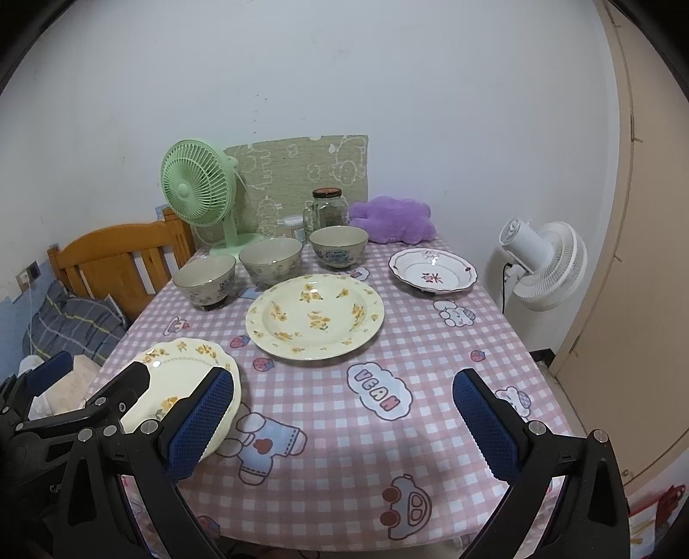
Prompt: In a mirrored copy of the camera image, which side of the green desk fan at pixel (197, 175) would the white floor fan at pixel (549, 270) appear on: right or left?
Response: left

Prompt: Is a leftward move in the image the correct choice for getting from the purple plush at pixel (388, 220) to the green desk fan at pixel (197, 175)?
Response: yes

